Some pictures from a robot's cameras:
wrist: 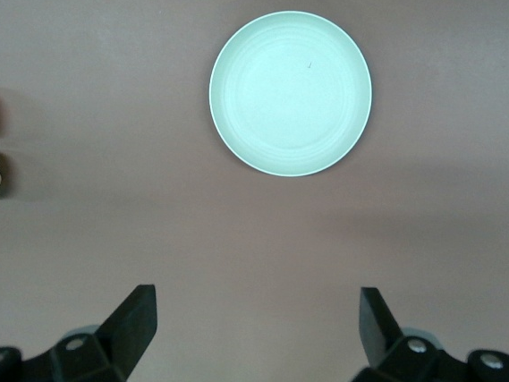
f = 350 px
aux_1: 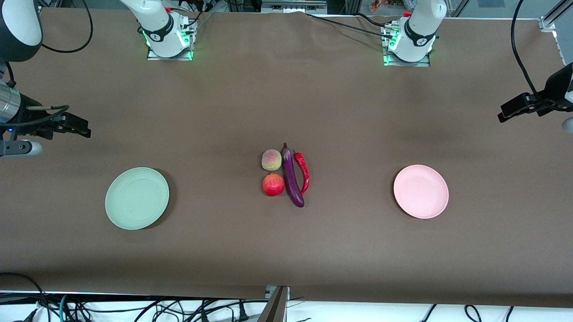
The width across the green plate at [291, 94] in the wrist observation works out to 22.7 cm.
